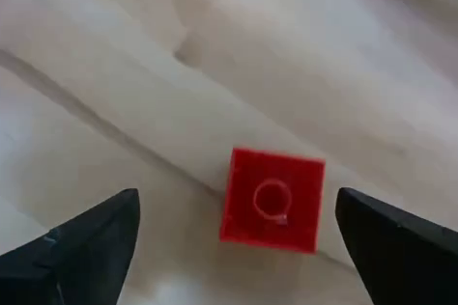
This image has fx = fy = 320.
From this photo, how wide is the red cube at 273,192? Use inches. 1.3 in
Please report the distance between the lens and the red cube at 273,192. Use inches. 4.4 in
